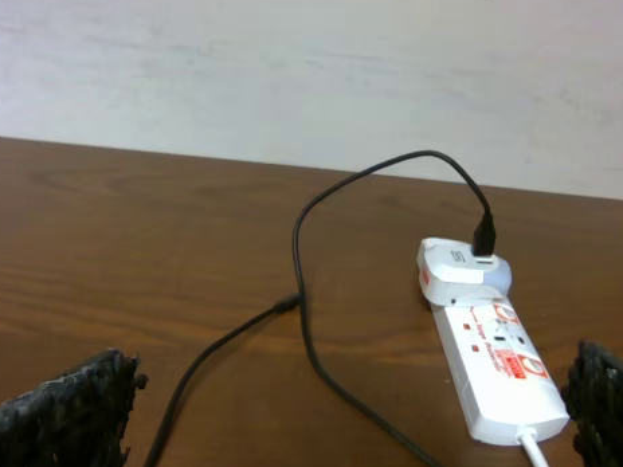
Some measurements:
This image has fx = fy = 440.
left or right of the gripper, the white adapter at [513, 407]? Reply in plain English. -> Relative to the end effector, the white adapter at [513, 407] falls on the right.
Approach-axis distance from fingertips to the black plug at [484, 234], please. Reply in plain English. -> The forward offset of the black plug at [484, 234] from the gripper's fingertips along the gripper's axis is 25.1 centimeters.
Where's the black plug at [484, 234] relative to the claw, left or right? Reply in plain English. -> From the hand's current position, the black plug at [484, 234] is to the right.
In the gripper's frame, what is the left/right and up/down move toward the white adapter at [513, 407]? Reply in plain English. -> In the tool frame, pointing the fingers straight at the white adapter at [513, 407] calls for a shift of 10.7 centimeters to the right and 14.2 centimeters down.
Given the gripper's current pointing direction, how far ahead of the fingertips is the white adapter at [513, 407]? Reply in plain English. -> Measured along the approach axis, the fingertips are short of the white adapter at [513, 407] by 13.0 centimeters.
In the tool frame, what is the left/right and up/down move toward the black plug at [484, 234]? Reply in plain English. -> Aligning the claw with the black plug at [484, 234] in the gripper frame takes 11.5 centimeters to the right and 7.8 centimeters down.
